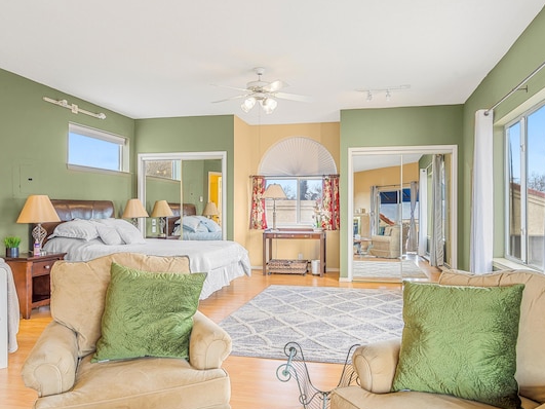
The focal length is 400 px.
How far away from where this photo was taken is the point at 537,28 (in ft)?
10.4

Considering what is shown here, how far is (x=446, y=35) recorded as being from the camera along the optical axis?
3571 millimetres

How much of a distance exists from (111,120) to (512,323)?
6420mm

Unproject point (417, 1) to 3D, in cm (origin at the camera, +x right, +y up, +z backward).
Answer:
(110, 154, -298)

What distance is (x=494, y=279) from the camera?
1858 mm

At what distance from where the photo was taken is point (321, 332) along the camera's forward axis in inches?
148

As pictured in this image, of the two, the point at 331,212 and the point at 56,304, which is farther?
the point at 331,212

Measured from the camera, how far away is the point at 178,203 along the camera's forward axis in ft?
23.3

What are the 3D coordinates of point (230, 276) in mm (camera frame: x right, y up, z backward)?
(-568, -984, -5432)

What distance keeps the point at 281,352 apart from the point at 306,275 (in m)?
3.65

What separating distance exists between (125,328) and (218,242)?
3.77 m

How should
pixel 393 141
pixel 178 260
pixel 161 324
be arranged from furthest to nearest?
pixel 393 141
pixel 178 260
pixel 161 324

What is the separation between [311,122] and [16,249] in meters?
4.96

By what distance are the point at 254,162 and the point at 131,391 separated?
6.13 metres

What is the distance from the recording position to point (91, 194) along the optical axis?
6045 mm

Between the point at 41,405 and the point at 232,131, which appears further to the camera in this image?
the point at 232,131

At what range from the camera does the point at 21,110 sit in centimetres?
487

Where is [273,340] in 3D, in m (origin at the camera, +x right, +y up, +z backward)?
(0.01, -1.22, -3.56)

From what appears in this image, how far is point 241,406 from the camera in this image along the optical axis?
7.95 ft

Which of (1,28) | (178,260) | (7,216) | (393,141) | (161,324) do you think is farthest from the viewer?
(393,141)

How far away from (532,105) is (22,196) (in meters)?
5.59

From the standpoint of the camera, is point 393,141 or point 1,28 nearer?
point 1,28

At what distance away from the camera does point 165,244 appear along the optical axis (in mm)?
5522
